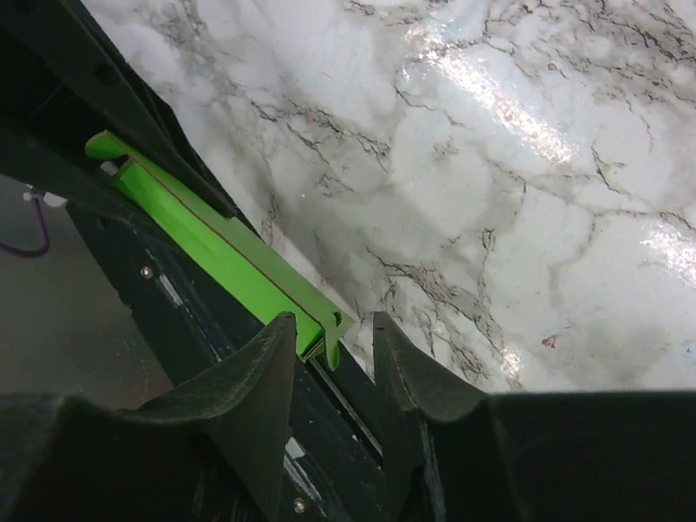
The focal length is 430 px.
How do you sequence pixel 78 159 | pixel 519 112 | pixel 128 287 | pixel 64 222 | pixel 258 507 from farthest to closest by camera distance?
pixel 64 222, pixel 128 287, pixel 519 112, pixel 78 159, pixel 258 507

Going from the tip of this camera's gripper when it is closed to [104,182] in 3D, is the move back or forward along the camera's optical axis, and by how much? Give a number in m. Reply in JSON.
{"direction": "forward", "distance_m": 0.041}

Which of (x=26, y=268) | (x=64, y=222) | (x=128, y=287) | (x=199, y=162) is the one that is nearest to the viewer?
(x=199, y=162)

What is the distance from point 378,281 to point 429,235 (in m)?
0.05

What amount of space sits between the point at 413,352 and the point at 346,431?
23.0 centimetres

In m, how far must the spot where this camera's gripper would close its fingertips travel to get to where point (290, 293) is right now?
0.04

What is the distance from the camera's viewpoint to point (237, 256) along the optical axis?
0.19m

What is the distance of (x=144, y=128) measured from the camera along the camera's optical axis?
0.607 ft

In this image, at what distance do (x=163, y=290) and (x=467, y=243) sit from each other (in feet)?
0.88

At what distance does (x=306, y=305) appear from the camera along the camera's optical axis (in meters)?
0.18

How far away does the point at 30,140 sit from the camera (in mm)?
165

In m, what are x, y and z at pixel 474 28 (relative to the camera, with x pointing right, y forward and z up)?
(0.075, 0.255, 0.141)

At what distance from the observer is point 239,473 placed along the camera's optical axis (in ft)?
0.24

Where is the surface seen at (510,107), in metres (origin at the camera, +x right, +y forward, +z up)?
(0.093, 0.248, 0.091)

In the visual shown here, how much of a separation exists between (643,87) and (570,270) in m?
0.10

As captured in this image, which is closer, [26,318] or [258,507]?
[258,507]

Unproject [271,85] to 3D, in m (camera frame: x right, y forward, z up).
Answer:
(-0.061, 0.324, 0.135)

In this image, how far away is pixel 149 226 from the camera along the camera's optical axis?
0.643 feet

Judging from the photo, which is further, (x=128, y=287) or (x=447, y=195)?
(x=128, y=287)

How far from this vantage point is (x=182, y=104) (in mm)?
367

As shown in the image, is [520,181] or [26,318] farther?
[26,318]

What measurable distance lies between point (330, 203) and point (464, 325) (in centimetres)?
12.4

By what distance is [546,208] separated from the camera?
241 millimetres

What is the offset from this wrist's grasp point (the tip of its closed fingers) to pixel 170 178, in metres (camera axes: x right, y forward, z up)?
(-0.078, 0.049, 0.059)

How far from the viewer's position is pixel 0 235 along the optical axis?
50.5 centimetres

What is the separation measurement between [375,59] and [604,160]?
155 mm

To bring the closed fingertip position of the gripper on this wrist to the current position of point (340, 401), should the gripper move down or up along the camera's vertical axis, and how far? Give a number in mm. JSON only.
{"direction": "down", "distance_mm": 82}
